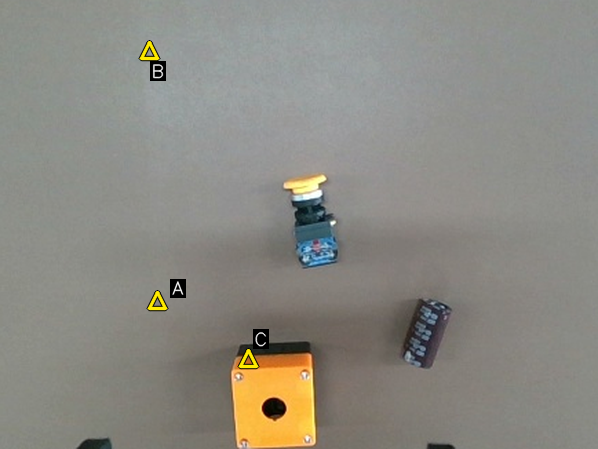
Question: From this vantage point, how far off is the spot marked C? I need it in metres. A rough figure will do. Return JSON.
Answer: {"result_m": 0.49}

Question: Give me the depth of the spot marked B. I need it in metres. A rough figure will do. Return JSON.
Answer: {"result_m": 0.48}

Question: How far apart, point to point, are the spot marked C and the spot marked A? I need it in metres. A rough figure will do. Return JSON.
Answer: {"result_m": 0.11}

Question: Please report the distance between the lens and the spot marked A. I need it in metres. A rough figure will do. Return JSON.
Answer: {"result_m": 0.52}

